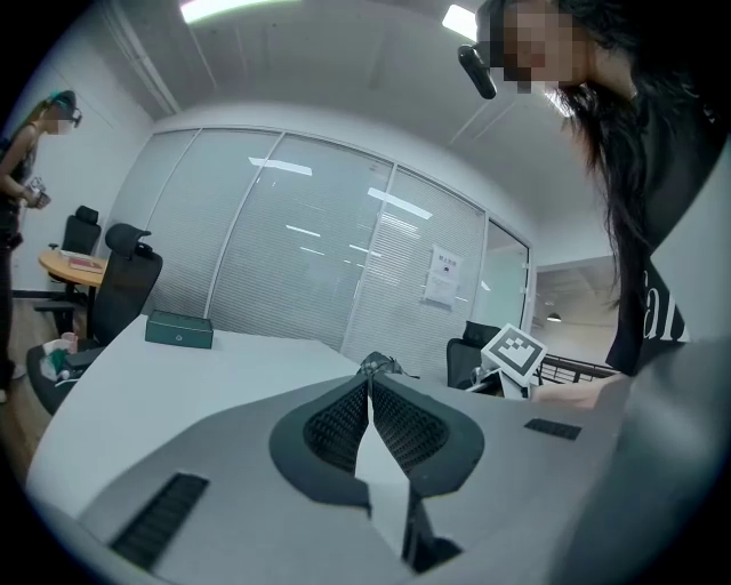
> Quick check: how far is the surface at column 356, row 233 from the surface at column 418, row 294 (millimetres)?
680 millimetres
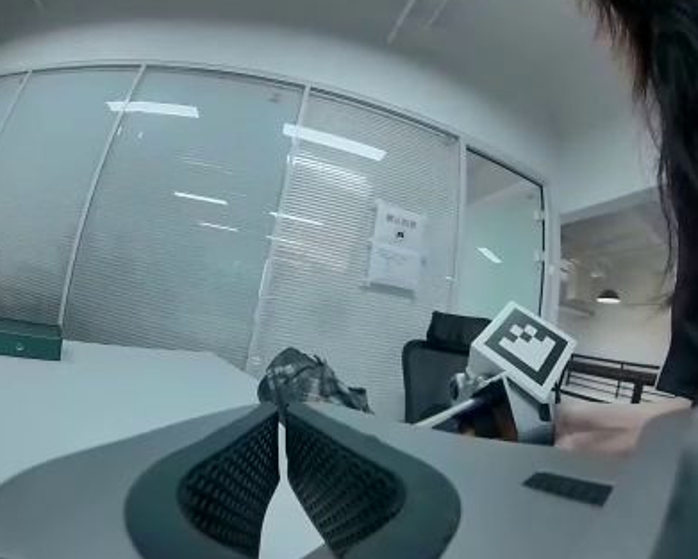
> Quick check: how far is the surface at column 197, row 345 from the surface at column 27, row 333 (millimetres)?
805 millimetres
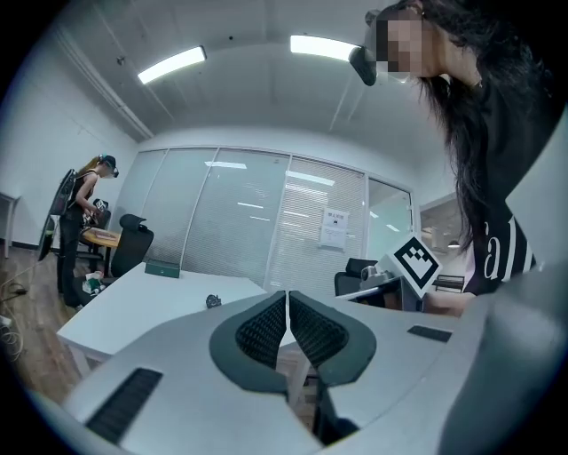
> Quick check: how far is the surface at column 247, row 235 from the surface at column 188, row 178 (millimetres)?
1240 millimetres
